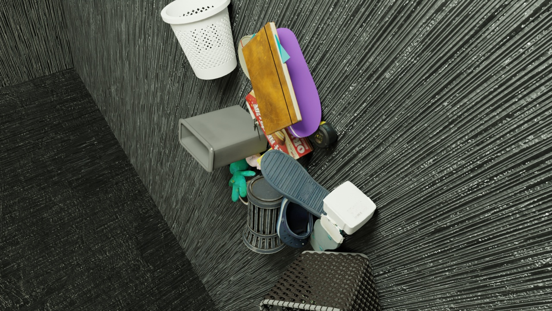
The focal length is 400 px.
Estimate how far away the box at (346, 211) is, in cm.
103.2
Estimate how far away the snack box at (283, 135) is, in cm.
113.6
